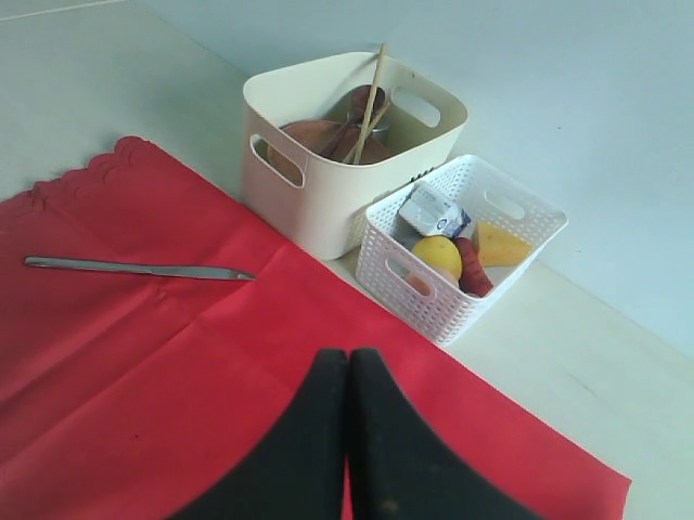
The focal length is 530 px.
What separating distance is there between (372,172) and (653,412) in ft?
1.230

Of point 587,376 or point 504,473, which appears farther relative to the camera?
point 587,376

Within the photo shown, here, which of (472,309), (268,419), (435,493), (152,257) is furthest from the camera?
(152,257)

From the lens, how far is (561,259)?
663mm

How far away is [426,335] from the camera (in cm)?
54.3

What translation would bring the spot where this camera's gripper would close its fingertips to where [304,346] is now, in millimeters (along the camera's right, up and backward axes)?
(-39, -66, -377)

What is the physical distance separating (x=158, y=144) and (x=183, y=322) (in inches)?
11.43

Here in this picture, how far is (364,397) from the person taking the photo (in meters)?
0.093

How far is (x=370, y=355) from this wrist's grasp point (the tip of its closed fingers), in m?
0.013

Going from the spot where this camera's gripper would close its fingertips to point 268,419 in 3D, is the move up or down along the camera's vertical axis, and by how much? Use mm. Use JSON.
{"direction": "down", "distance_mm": 114}

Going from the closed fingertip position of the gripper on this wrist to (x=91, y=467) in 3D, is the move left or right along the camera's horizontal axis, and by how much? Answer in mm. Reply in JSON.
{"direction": "left", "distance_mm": 181}

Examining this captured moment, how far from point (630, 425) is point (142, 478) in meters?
0.447

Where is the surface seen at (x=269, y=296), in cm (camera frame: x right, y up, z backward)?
(-7.4, -5.7, -53.2)

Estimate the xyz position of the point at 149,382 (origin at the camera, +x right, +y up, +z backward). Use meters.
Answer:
(-0.159, -0.118, -0.439)

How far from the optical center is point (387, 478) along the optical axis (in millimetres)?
70

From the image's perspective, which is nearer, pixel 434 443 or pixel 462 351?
pixel 434 443

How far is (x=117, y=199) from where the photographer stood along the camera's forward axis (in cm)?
58.0

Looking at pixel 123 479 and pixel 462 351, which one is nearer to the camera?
pixel 123 479

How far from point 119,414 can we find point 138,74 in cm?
55.1

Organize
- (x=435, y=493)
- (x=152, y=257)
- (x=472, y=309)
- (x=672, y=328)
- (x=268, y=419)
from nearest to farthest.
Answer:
(x=435, y=493) < (x=268, y=419) < (x=472, y=309) < (x=152, y=257) < (x=672, y=328)

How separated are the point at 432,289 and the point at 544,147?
23.5 cm

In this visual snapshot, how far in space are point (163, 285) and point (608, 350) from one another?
47.9cm

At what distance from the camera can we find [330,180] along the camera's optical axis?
49.9 cm

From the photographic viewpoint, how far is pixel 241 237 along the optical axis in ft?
1.886

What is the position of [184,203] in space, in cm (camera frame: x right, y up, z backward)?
(-17.7, 4.0, -59.6)

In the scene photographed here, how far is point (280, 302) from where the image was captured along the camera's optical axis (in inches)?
20.77

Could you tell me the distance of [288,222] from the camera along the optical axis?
0.566 m
